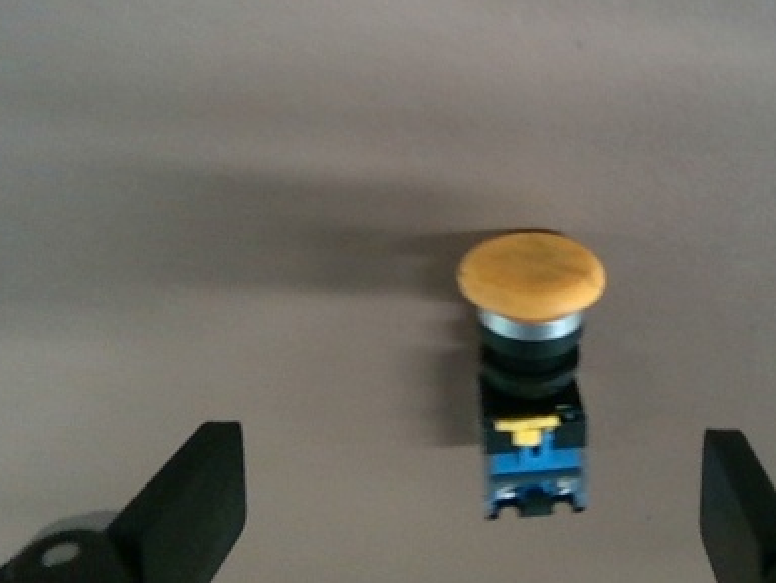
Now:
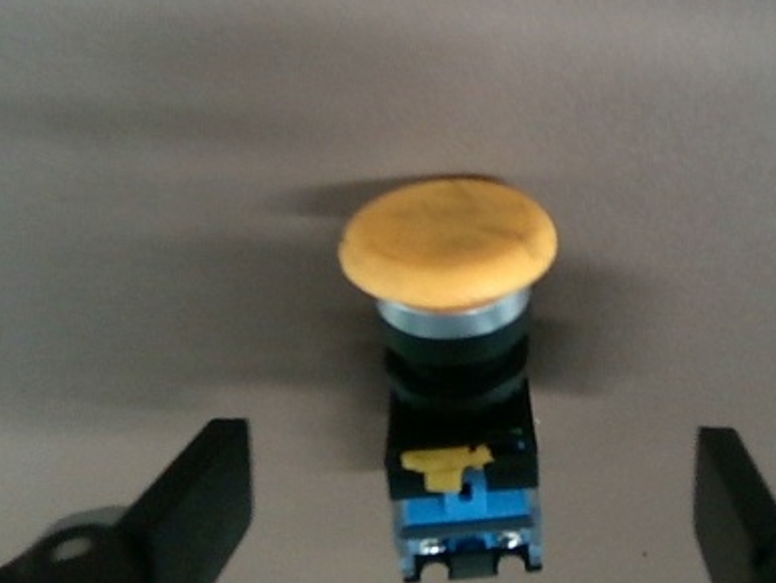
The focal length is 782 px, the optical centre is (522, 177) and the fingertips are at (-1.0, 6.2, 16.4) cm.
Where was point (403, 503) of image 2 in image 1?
[492, 457]
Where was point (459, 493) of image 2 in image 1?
[532, 450]
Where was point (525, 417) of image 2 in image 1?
[575, 397]
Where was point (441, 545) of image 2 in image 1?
[513, 491]
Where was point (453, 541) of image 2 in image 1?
[522, 488]
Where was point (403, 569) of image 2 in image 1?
[486, 509]
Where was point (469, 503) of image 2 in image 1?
[537, 458]
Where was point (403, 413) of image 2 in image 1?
[490, 392]
